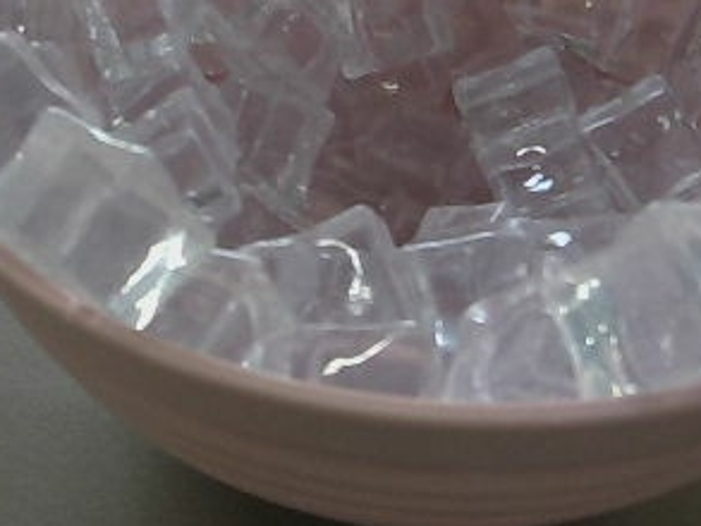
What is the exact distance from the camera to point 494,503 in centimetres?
15.9

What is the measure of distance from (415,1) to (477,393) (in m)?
0.13

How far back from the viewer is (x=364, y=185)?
0.846 feet

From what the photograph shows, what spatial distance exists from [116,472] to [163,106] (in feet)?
0.27

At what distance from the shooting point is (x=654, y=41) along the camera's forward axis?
0.25 meters

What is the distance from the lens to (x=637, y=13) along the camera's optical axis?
255mm

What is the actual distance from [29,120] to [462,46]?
0.12m

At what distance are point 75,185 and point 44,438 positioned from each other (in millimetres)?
107

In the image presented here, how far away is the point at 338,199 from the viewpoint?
25.7cm

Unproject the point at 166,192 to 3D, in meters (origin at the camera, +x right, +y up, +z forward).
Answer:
(-0.025, 0.010, 0.152)

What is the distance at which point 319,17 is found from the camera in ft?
0.81

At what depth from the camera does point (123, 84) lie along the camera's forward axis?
218mm

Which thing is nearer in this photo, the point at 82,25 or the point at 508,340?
the point at 508,340

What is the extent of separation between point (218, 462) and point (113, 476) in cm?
7.9

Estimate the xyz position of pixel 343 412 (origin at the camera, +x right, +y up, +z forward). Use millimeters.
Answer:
(-1, -18, 134)

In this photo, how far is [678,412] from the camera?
139 mm

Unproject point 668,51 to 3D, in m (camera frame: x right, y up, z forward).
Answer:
(0.070, 0.047, 0.250)

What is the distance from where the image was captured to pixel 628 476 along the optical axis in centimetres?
15.7
